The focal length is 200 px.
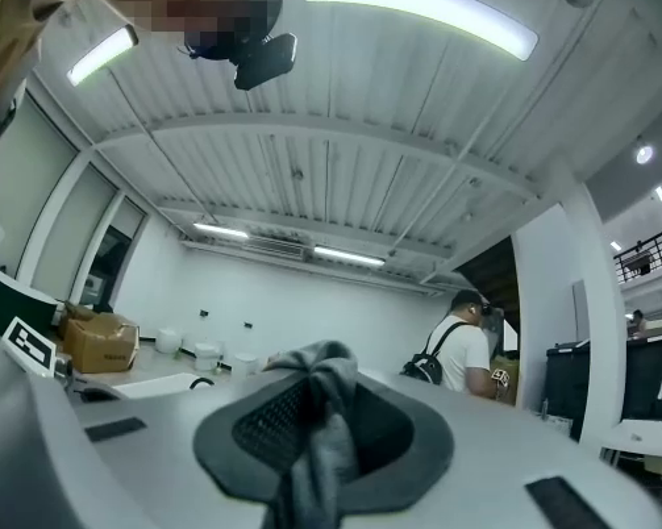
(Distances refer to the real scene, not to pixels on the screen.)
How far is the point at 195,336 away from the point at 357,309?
3.67 metres

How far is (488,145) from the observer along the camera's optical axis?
1300mm

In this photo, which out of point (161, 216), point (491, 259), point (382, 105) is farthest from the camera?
point (161, 216)

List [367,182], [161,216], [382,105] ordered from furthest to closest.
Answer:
[161,216], [367,182], [382,105]

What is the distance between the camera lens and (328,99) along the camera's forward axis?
52.19 inches

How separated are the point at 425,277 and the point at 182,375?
3996mm

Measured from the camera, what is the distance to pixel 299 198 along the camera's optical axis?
102.83 inches

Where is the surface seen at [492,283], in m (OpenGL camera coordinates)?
(2.674, -0.297, -2.751)

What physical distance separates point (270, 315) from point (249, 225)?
1889 millimetres

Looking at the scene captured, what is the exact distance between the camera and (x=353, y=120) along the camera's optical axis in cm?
146.6

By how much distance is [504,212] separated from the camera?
174.3cm

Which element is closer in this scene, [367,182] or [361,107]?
[361,107]

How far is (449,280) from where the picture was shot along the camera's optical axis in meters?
3.79

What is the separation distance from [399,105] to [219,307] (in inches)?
182.47

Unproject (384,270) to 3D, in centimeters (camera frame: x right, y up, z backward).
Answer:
(118.6, -12.6, -428.2)

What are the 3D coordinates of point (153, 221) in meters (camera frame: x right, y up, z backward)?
(-3.647, 0.910, -3.247)

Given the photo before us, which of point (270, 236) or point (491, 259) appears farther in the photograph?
point (270, 236)

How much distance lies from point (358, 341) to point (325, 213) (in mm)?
2649

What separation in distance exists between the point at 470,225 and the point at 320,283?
3.04m

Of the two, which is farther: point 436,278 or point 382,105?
point 436,278

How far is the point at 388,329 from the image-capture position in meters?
4.03

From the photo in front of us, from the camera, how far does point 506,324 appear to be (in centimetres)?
251.9

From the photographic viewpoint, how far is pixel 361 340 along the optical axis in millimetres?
3935
